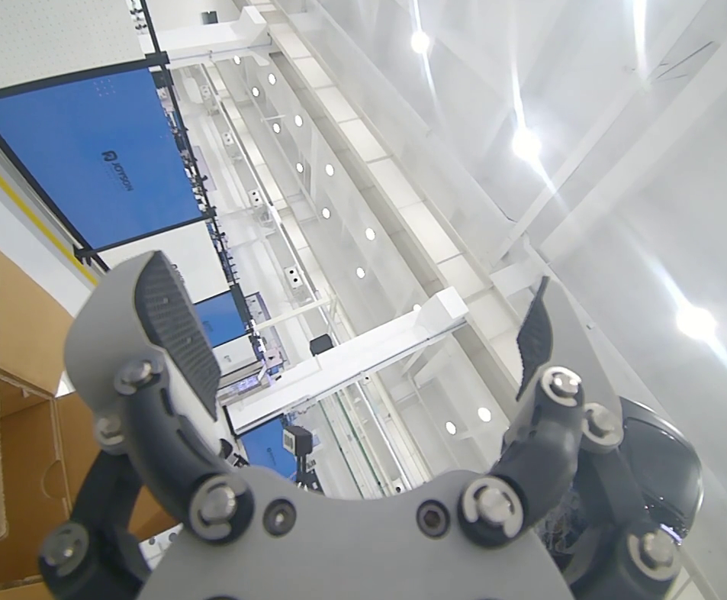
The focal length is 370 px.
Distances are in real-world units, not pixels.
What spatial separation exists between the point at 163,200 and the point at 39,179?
825mm

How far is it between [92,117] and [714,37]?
488.7 centimetres

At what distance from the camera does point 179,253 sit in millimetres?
3465

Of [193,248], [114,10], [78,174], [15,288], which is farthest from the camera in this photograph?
[193,248]

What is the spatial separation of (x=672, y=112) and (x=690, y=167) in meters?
0.553

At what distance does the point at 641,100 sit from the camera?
341.5 cm

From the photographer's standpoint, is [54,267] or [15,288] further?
[54,267]

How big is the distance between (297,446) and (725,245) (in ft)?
14.485

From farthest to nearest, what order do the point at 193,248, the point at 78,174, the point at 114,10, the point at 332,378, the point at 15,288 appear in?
the point at 332,378, the point at 193,248, the point at 78,174, the point at 114,10, the point at 15,288

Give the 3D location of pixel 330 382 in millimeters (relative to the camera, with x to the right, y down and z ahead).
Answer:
(-494, 1249, 5729)

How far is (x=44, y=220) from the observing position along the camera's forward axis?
2370 millimetres

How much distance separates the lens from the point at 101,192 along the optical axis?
2.500m

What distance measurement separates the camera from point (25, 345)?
1.481 ft

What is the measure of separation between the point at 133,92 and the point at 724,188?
482.8cm

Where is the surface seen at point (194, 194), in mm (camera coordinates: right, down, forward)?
(-1425, -891, 2957)

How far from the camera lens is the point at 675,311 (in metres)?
3.889

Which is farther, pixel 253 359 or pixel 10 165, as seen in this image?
pixel 253 359

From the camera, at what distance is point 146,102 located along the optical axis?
7.043 feet

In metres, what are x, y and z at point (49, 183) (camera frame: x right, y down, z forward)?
(-2.107, -0.766, 2.244)

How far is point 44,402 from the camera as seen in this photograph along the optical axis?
50.7 centimetres

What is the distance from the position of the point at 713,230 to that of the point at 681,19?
1943 millimetres

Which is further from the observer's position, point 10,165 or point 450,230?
point 450,230

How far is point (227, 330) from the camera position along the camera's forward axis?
17.225 ft
